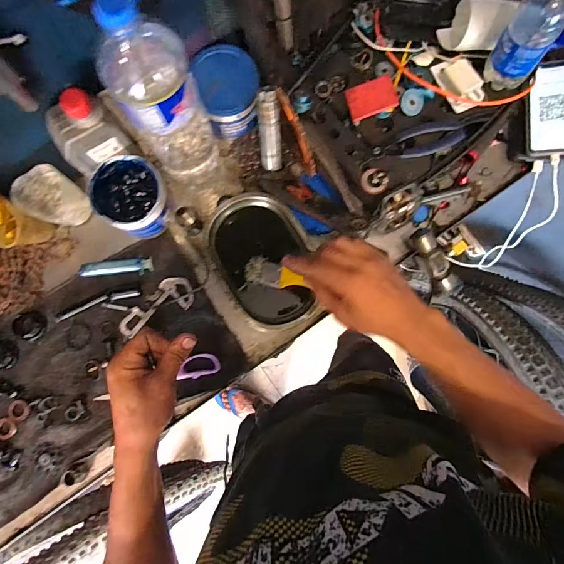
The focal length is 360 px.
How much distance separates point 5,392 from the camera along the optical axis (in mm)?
560

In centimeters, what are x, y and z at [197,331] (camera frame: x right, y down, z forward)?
(-13.7, 7.9, 57.8)

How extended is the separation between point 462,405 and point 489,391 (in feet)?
0.15

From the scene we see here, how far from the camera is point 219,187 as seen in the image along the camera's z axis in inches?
23.95

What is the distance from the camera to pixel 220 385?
1.853 feet

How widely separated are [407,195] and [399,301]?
21.6 centimetres

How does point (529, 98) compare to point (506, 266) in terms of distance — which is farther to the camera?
point (506, 266)

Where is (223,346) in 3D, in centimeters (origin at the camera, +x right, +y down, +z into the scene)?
(-9.4, 10.5, 57.9)

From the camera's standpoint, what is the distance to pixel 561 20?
17.43 inches

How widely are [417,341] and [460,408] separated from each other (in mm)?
100

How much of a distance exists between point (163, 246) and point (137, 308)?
107mm

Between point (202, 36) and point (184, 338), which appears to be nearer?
point (184, 338)

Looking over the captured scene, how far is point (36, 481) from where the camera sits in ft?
1.79

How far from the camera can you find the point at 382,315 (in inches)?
15.19

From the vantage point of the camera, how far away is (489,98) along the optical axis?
562 mm

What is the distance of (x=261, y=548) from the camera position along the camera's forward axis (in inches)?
9.56

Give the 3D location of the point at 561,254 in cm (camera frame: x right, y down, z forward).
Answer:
(67.2, -6.7, 86.6)

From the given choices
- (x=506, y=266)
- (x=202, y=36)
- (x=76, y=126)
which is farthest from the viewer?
(x=506, y=266)

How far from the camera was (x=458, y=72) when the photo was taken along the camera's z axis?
0.54 metres

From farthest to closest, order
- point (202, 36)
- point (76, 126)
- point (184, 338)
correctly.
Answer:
point (202, 36) > point (76, 126) > point (184, 338)

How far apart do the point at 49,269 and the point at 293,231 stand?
1.315 ft

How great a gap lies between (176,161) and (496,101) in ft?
1.63

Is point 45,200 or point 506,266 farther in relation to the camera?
point 506,266
